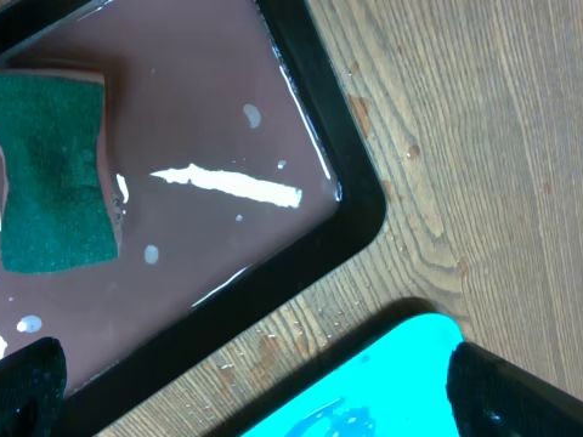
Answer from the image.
(1) the sponge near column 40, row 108 relative to the jaws, all three axes please
Answer in a sentence.
Solution: Getting the fingertips onto the sponge requires moving 9.1 cm to the left, 4.1 cm up and 10.0 cm forward.
